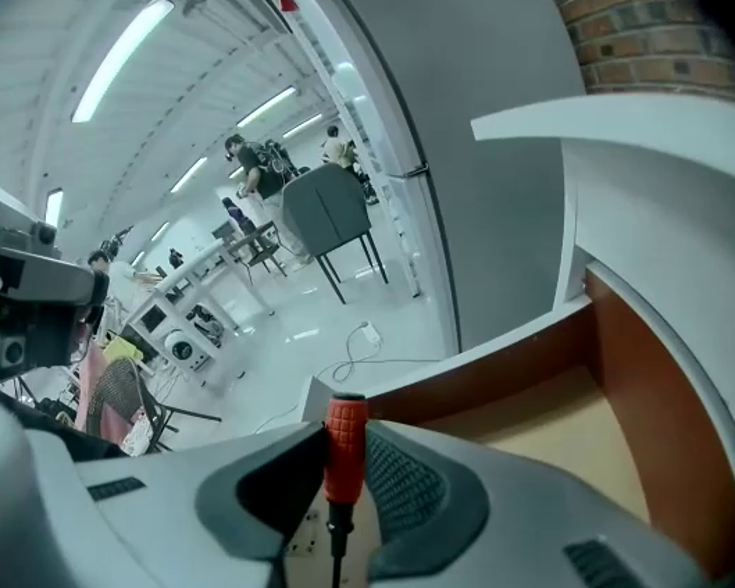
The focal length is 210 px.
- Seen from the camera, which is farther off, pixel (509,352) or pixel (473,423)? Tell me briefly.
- Of pixel (509,352) and pixel (473,423), the one sitting further away is pixel (473,423).
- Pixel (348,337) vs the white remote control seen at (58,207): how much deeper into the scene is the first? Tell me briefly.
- There isn't a white remote control in this view.
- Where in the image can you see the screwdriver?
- (345,448)
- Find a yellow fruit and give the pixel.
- This image doesn't seem to have a yellow fruit in it.
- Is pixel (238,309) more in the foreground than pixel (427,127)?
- nope
